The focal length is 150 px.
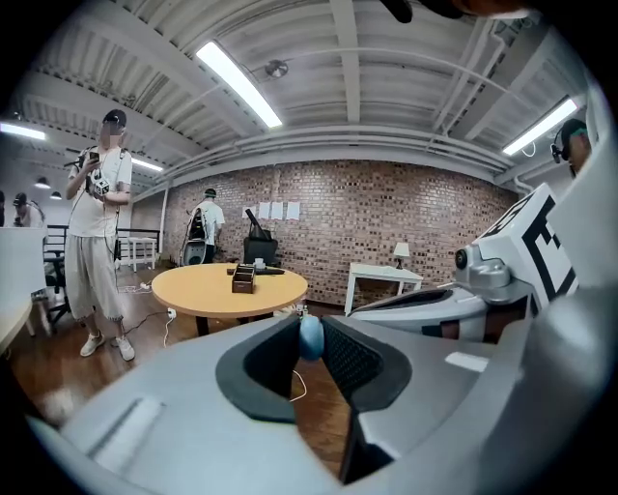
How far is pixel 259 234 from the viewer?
122.5 cm

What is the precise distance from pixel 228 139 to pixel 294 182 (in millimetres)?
1841

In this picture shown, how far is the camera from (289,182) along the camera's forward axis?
2.382 meters

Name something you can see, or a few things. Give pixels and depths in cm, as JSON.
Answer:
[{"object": "box", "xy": [243, 279], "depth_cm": 71.6}]

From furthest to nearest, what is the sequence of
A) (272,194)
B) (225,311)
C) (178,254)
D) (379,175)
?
(178,254) → (272,194) → (379,175) → (225,311)

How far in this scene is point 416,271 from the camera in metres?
1.881

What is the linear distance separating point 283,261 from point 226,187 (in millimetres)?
2061

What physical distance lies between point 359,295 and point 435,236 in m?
1.499

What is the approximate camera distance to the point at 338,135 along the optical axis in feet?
5.816

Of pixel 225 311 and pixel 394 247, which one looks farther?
pixel 394 247

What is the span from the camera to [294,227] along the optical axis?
235.8cm

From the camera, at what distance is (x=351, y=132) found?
1.835 metres

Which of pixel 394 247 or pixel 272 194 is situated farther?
pixel 272 194

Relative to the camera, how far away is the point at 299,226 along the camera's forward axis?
7.656 ft

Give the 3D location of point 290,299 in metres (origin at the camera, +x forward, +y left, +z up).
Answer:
(0.669, 0.088, -0.257)

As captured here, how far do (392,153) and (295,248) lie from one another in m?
2.227

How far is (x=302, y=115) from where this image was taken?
1.853 meters

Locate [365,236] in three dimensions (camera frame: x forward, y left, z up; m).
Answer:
(2.078, -0.845, 0.137)
